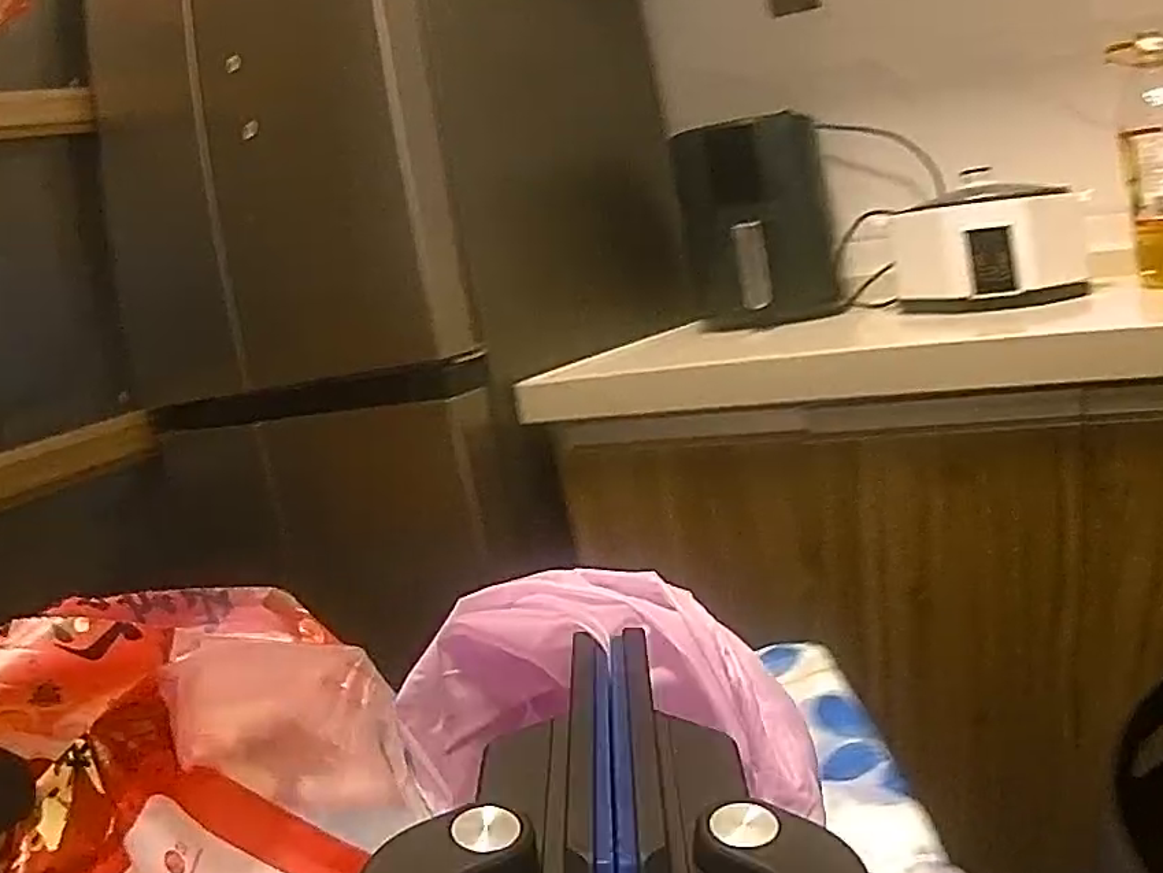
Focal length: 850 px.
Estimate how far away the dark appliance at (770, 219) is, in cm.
124.3
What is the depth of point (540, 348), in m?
1.07
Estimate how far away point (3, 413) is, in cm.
113.4
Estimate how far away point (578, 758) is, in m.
0.10
